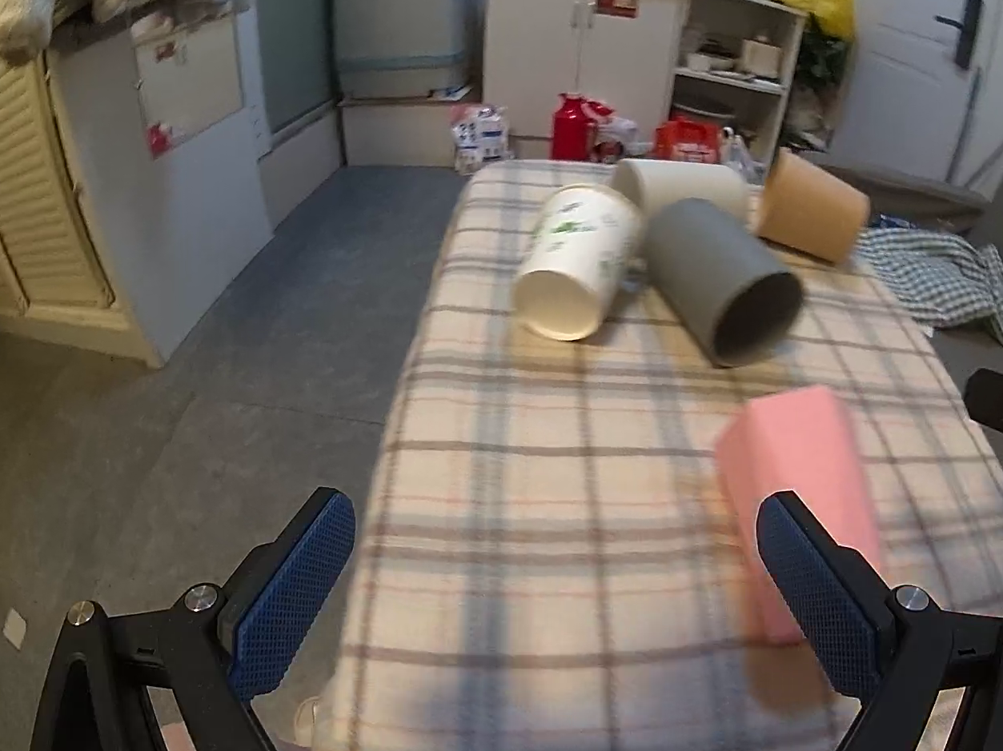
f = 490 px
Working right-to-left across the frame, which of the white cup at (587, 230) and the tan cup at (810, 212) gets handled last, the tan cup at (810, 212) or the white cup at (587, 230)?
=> the white cup
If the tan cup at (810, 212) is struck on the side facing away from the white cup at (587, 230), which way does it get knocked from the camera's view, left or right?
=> left
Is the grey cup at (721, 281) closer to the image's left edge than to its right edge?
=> no
